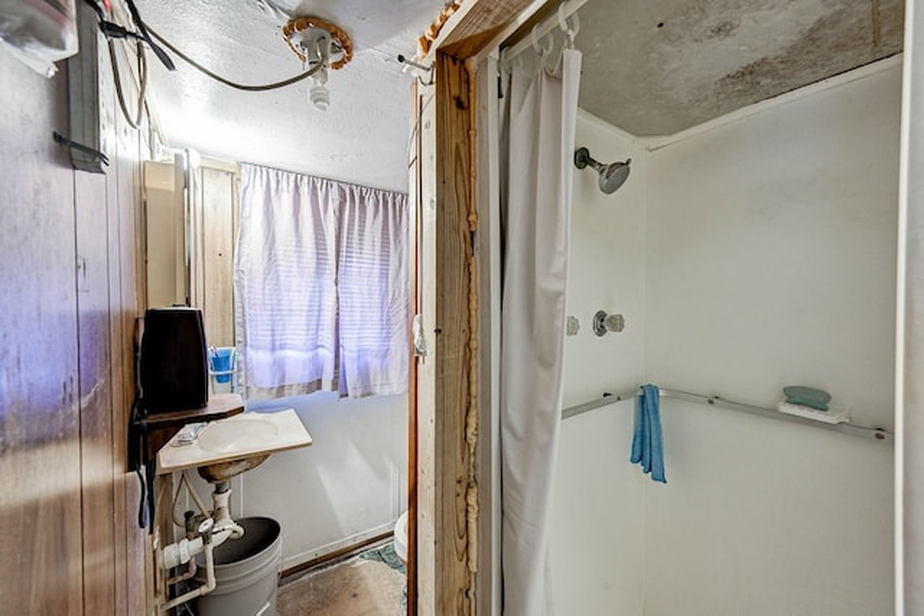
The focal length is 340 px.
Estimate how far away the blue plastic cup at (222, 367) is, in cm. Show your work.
Opposite edges: (222, 347), (222, 383)
Actual size: about 17.8 cm
Size in the image = 383 - 347 = 36 px
Distance from the camera = focal length * actual size / size in the image = 340 * 17.8 / 36 = 168.1 cm
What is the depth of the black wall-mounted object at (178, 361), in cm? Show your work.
Opposite edges: (170, 307), (175, 411)
Actual size: about 27.7 cm
Size in the image = sqrt((175 - 170)^2 + (411 - 307)^2) = 104 px
Distance from the camera = focal length * actual size / size in the image = 340 * 27.7 / 104 = 90.6 cm
